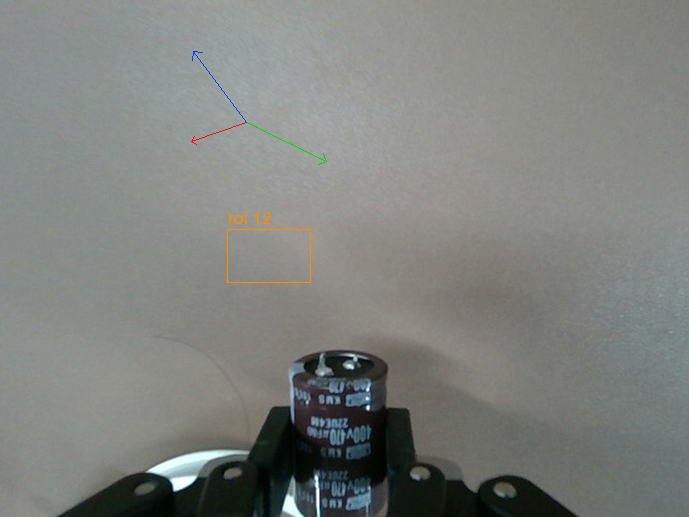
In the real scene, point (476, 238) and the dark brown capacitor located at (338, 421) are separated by 9.3 centimeters, point to point.
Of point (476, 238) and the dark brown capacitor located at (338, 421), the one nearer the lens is the dark brown capacitor located at (338, 421).
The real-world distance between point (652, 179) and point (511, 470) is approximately 12.9 centimeters.
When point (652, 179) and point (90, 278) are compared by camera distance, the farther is point (90, 278).
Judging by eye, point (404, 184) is 19.3 centimeters from the camera.
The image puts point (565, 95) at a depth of 17.8 centimeters.
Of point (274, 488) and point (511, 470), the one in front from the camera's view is point (274, 488).
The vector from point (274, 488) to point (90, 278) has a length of 14.4 centimeters.
